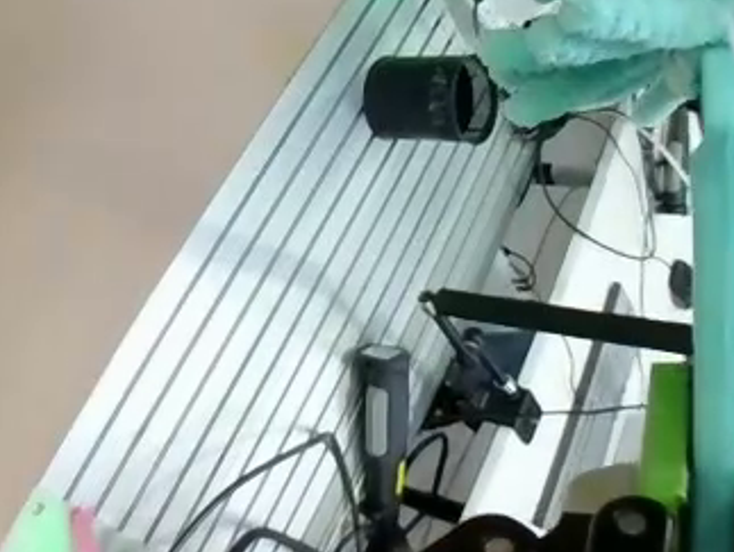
Q: Could you tell me how far apart the surface at (326, 455) and the surface at (46, 428) really are?
a. 21 centimeters b. 38 centimeters
A: b. 38 centimeters
Q: Report the depth value at the surface at (10, 207).
a. 62 centimeters b. 34 centimeters
A: b. 34 centimeters
Q: camera to the surface at (373, 385) distance pls
a. 77 centimeters b. 37 centimeters
A: a. 77 centimeters
